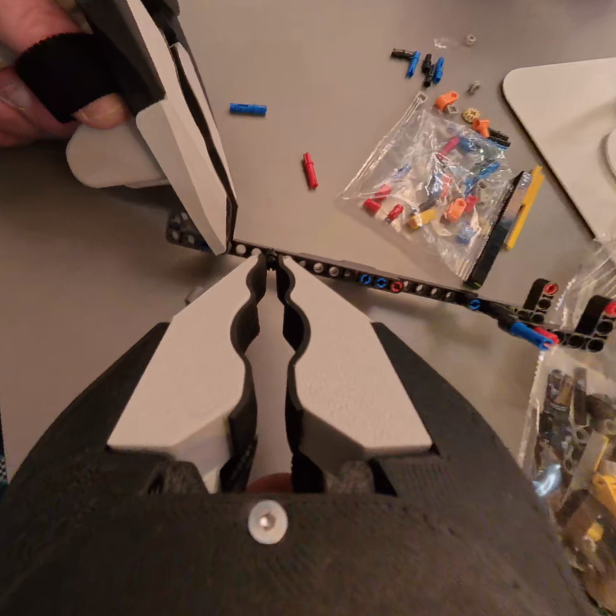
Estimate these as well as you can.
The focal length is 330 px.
Prompt: How far does the camera sit from pixel (523, 141)? (Unit: cm)
Response: 26.1 cm.

Prompt: How far does the camera sit from pixel (135, 276)? (Unit: cm)
Response: 16.4 cm.

Prompt: How far does the camera sit from pixel (526, 387)? (Unit: cm)
Response: 20.1 cm.

Prompt: How far does the camera sit from pixel (91, 584)? (Unit: cm)
Response: 4.2 cm.

Prompt: How far does the camera sit from pixel (543, 262)? (Unit: cm)
Response: 23.0 cm.

Prompt: How far does the camera sit from pixel (429, 212)? (Unit: cm)
Response: 21.4 cm.

